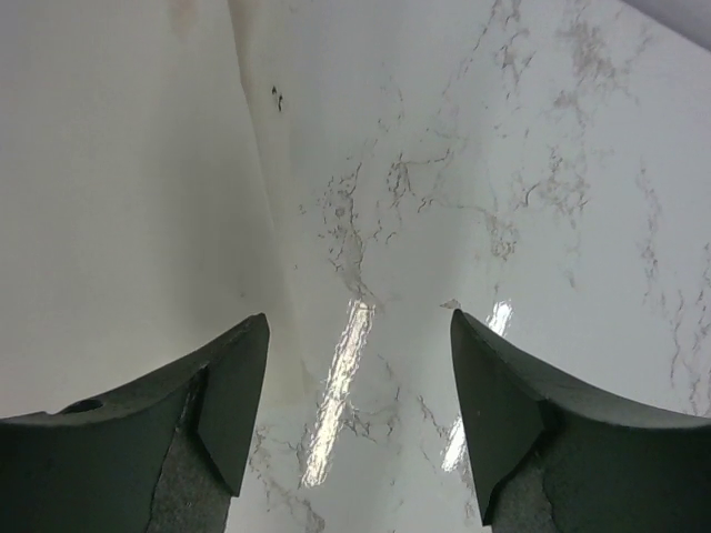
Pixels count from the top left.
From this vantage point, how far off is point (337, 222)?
Point (337, 222) sits about 201 millimeters away.
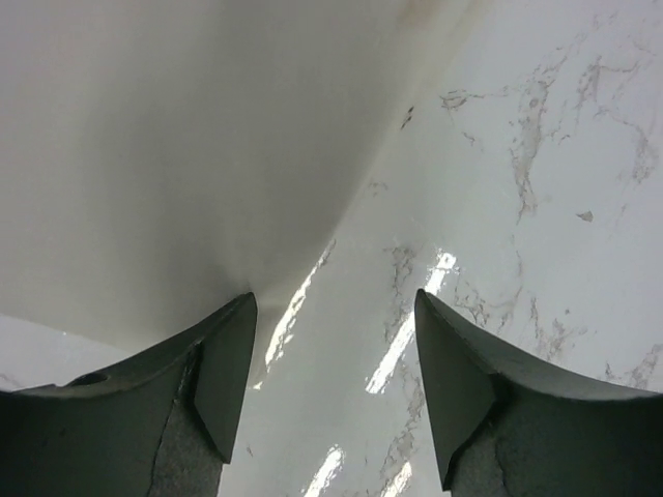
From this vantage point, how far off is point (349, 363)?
Point (349, 363) sits about 211 millimeters away.
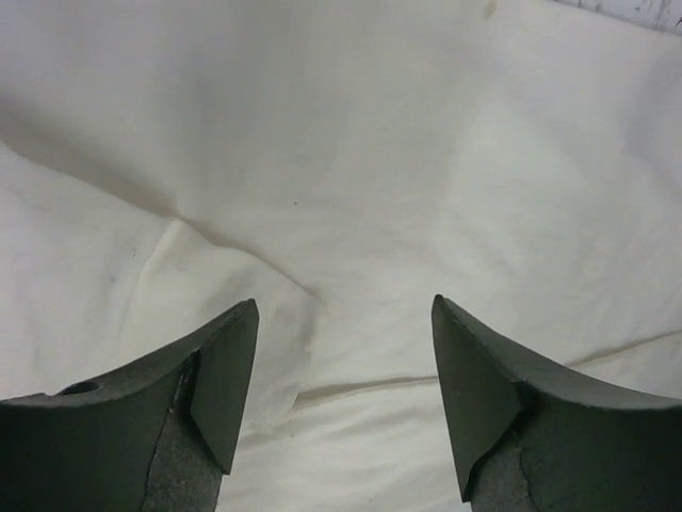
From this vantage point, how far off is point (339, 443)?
Point (339, 443) sits about 274 millimeters away.
